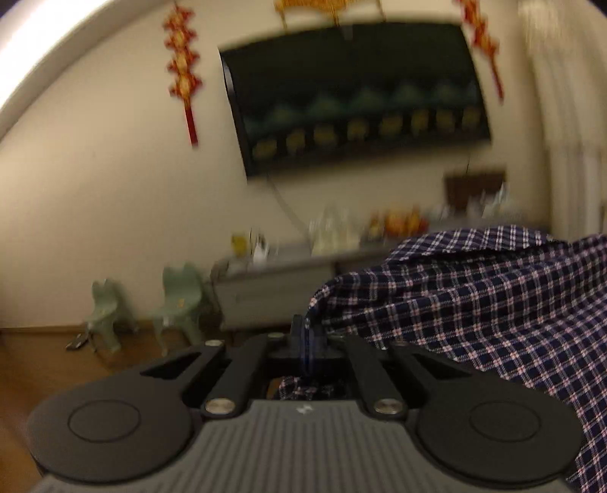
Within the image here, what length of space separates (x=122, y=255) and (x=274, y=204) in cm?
113.8

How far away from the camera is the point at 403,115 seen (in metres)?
1.191

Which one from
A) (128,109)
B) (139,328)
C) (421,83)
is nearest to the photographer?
(421,83)

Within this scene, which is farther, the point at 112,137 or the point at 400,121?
the point at 112,137

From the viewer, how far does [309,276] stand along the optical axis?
1.256 m

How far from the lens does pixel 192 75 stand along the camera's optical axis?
4.229ft

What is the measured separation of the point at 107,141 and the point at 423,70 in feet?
6.374

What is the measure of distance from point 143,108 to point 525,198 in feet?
7.936

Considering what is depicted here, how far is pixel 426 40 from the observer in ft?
3.369

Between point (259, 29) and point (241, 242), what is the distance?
125.4cm

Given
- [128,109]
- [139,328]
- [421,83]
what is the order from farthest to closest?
[139,328], [128,109], [421,83]

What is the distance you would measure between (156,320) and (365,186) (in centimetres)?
137.0

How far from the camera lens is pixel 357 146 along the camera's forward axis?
4.185ft

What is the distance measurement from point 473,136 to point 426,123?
276 millimetres

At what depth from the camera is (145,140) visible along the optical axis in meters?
1.414

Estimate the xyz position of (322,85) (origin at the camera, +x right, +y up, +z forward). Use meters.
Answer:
(0.092, 0.841, 1.185)

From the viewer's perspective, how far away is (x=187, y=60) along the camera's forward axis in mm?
1258

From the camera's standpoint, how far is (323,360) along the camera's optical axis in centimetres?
9.7

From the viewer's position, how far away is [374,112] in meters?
1.202

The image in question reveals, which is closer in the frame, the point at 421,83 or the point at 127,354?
the point at 421,83

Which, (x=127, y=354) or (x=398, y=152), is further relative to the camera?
(x=127, y=354)

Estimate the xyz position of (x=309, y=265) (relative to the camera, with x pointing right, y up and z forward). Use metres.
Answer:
(0.026, -0.031, 1.239)

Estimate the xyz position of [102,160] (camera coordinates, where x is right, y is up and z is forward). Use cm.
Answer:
(-134.9, 66.1, 145.3)
